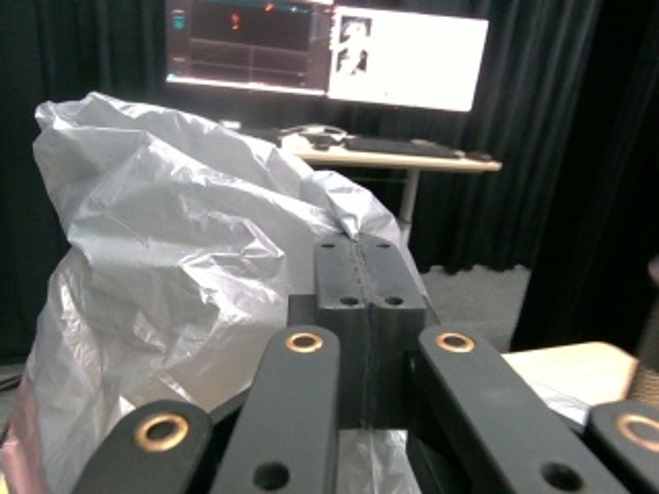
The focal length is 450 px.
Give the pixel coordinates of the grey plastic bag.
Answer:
(169, 268)

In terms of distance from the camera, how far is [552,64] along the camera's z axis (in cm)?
226.5

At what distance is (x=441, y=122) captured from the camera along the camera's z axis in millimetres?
2155

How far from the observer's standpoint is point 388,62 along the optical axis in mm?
1752

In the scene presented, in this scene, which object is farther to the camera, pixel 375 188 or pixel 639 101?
pixel 375 188

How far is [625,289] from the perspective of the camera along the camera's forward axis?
146.9 cm

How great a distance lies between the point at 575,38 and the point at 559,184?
4.157 ft

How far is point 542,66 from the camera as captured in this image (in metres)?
2.30

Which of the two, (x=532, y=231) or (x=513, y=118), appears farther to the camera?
(x=532, y=231)

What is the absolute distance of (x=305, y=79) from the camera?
171.2 centimetres

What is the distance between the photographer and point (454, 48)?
1.74 m

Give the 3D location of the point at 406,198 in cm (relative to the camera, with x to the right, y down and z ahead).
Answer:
(33.9, -21.4, 200.3)

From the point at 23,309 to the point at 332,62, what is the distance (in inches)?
53.62

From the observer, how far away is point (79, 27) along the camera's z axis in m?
1.57

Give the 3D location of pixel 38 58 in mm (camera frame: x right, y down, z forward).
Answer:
(-730, -472, 1077)

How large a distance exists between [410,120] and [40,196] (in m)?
1.55

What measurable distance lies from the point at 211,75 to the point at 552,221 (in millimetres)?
1266

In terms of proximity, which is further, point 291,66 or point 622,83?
point 291,66
